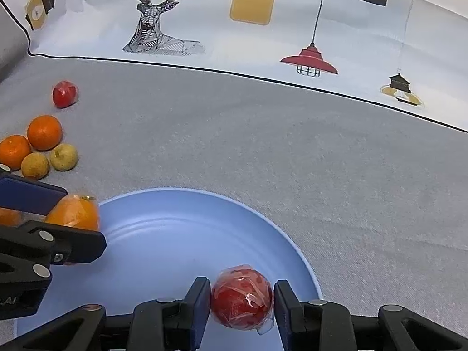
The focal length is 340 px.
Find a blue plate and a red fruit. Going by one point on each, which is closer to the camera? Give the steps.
Blue plate: pixel (168, 238), depth: about 25.5 cm
Red fruit: pixel (241, 301), depth: about 13.6 cm
Compare the depths: 13.6 < 25.5
Answer: red fruit
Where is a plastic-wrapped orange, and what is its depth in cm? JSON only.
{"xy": [72, 211], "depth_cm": 17.2}
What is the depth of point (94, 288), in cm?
22.2
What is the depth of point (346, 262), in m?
0.257
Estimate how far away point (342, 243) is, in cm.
26.9
